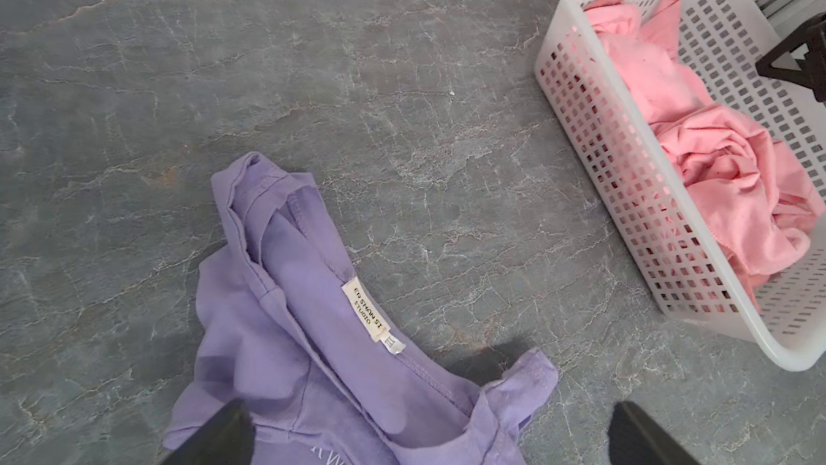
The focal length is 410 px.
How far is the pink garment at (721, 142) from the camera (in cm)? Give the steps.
Physical span ≈ 29.0 cm
Edge pixels: (648, 20), (794, 262)
Span in the image = √((794 − 648)² + (262 − 20)²) = 283 px
Distance = focal length × physical span / span in the image = 410 × 29.0 / 283 = 42.0 cm
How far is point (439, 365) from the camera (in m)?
0.28
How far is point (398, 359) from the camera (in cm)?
26.8
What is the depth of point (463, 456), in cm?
23.8
